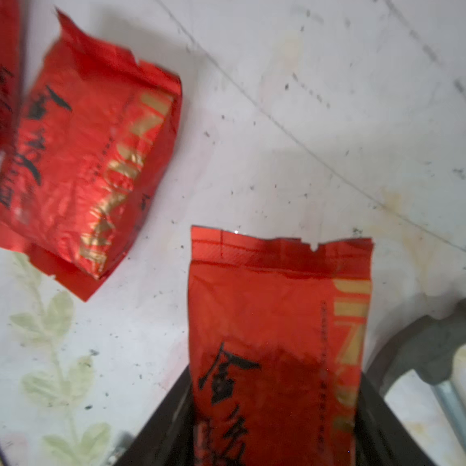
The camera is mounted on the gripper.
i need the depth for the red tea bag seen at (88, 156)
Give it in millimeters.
102 mm
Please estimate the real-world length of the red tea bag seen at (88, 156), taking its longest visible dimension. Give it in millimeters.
91 mm
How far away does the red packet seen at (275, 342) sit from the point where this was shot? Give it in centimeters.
6.4 cm
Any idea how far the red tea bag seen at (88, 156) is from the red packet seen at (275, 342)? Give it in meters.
0.093 m
